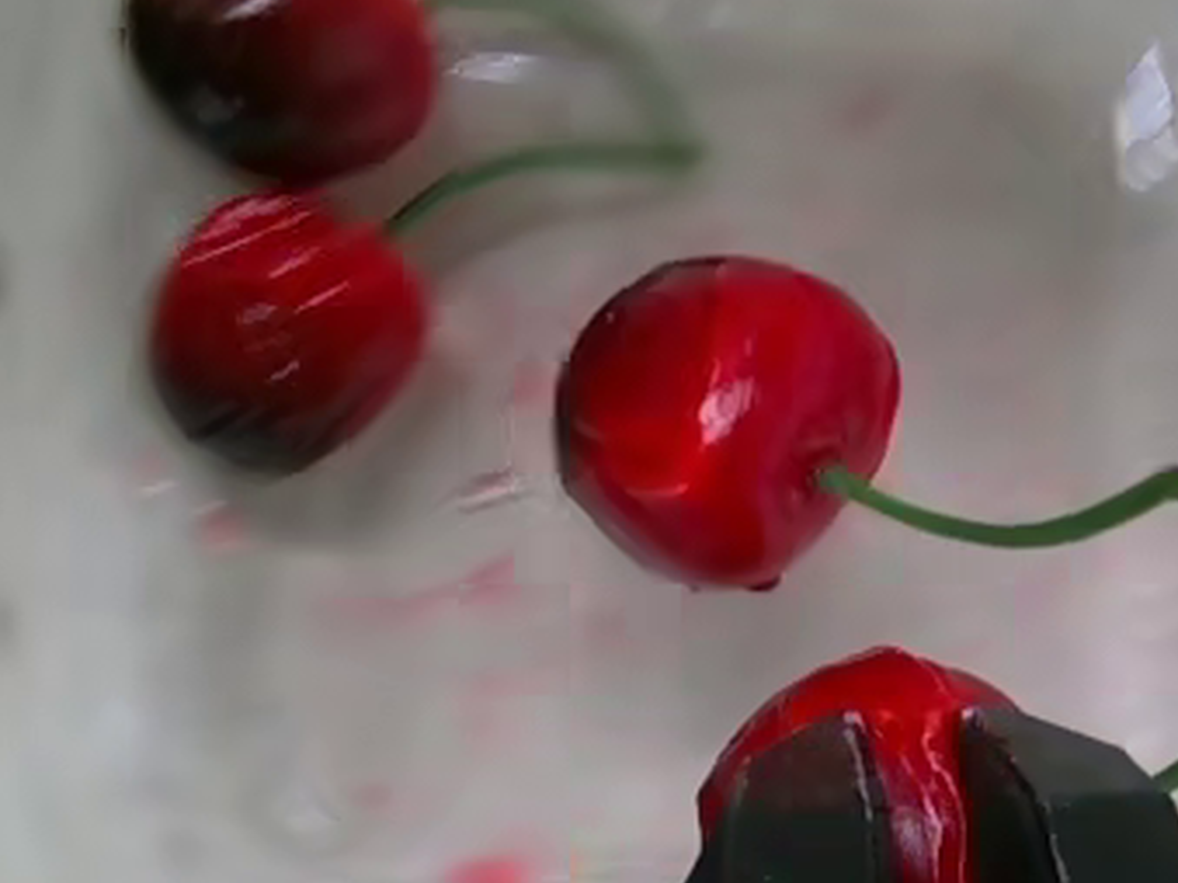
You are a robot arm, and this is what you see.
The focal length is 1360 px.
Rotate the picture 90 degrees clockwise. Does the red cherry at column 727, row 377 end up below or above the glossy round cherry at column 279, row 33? Below
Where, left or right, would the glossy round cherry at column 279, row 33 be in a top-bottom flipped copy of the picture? Left
